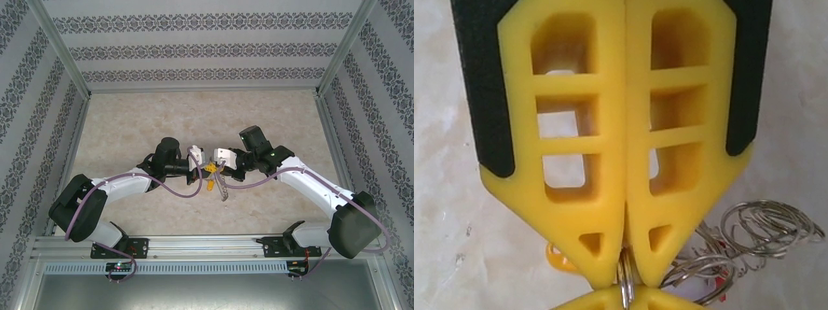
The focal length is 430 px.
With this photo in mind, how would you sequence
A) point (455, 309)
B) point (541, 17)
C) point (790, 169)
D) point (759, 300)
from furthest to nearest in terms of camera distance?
point (790, 169), point (759, 300), point (455, 309), point (541, 17)

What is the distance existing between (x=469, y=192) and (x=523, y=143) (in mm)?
186

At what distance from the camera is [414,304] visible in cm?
22.2

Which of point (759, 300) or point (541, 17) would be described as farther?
point (759, 300)

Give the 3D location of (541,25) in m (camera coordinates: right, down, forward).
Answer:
(-0.012, -0.020, 0.066)

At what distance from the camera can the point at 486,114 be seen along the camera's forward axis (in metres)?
0.069

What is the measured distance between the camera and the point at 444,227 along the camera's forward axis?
9.27 inches

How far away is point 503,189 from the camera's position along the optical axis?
7.4cm

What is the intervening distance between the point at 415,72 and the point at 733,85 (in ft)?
0.782

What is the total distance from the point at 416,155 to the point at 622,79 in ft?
0.690

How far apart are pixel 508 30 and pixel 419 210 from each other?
0.662 feet

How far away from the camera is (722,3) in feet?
0.230

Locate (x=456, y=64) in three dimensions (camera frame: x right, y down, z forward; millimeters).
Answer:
(-103, -57, 266)

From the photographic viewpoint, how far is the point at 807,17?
1.060 feet

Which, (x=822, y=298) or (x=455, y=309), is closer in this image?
(x=455, y=309)

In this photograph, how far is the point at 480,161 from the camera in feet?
0.236

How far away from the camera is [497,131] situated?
0.070 m

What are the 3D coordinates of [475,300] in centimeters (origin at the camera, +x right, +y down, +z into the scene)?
(-7.7, 7.7, 22.7)

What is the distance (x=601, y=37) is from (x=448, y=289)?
0.203 meters

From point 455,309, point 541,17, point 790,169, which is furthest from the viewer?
point 790,169

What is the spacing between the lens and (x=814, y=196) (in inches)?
10.88

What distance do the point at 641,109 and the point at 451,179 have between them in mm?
199
